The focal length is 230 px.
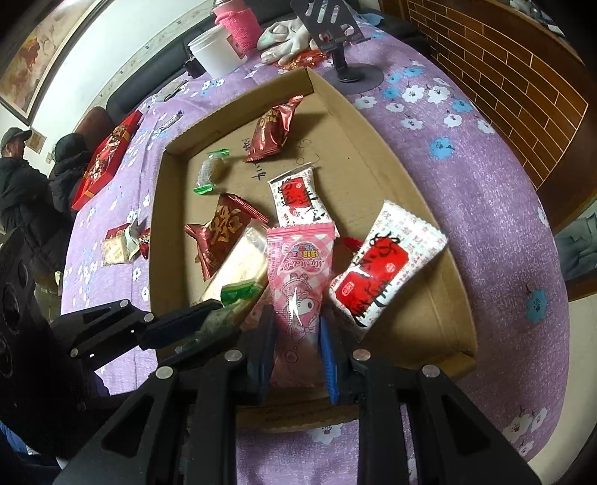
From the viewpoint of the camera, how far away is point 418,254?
0.329 feet

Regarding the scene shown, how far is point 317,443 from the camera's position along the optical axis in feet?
0.384

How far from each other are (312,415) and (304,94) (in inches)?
11.99

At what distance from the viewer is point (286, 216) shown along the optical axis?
6.62 inches

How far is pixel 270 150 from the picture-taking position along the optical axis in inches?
7.39

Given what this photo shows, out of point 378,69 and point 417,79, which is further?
point 378,69

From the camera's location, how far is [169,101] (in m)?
0.415

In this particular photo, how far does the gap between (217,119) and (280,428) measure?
0.989 feet

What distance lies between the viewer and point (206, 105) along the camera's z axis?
309 mm

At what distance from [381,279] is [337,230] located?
2.54 inches

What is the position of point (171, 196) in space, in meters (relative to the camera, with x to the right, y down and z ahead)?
(-0.145, -0.063, 0.233)

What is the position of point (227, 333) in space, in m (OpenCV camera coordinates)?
(-0.038, 0.045, 0.114)

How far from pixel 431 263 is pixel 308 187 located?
0.101 m

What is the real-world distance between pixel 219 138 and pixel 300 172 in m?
0.152

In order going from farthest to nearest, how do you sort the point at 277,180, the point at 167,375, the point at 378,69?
the point at 378,69 → the point at 277,180 → the point at 167,375

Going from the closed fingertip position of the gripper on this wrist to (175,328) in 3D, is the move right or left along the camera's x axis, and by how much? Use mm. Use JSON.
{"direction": "left", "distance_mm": 75}

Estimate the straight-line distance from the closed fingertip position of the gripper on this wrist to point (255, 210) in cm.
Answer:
8.7

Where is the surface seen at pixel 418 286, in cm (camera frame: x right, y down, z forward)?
(7.8, 2.3, 13.2)

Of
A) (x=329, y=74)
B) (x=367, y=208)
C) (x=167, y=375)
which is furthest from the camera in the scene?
(x=329, y=74)

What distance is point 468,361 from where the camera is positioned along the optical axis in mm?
82

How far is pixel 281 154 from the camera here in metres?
0.207

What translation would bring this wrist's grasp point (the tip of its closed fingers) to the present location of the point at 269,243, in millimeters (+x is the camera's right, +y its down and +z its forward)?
(-17, -41, 3)

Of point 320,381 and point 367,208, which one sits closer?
point 320,381

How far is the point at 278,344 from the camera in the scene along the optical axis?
11.1 cm

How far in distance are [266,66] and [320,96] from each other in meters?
0.182

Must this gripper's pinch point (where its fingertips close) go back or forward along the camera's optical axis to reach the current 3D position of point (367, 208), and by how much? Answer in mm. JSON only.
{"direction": "forward", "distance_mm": 32}

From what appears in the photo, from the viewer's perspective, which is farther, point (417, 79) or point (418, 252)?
point (417, 79)
